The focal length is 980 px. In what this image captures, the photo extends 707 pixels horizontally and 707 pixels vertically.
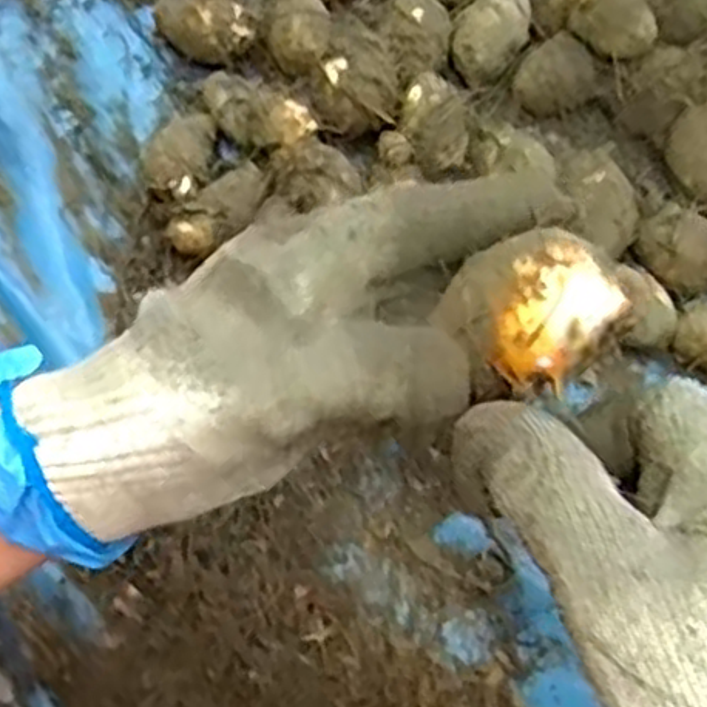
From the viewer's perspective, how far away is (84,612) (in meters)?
0.447

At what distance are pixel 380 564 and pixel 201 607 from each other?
0.091 m

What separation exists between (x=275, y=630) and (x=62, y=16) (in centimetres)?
35.5

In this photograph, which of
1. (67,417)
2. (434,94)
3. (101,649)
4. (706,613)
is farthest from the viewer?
(434,94)

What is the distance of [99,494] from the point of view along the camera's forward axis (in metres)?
0.285

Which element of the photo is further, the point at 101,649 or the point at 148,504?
the point at 101,649

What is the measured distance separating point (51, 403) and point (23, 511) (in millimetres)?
34

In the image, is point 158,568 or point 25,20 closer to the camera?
point 158,568

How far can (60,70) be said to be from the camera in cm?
53.8

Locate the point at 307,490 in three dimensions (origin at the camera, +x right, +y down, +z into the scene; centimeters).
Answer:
(-2.2, 6.7, 47.5)

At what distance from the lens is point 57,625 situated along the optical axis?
44.6 cm

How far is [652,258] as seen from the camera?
495 mm

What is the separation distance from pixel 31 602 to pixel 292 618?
12.6cm

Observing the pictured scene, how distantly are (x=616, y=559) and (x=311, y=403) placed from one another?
92mm

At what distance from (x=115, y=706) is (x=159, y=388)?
22.9 cm

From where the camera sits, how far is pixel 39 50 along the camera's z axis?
21.20 inches

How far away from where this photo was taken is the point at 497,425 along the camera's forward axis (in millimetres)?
254

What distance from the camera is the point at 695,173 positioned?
489mm

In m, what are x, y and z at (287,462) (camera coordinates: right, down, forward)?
(-0.021, 0.036, 0.316)

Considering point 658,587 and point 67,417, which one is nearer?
point 658,587

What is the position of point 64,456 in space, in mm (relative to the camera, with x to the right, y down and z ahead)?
(-85, 30, 280)

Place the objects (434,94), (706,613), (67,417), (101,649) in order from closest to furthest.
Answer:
1. (706,613)
2. (67,417)
3. (101,649)
4. (434,94)

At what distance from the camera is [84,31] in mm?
544
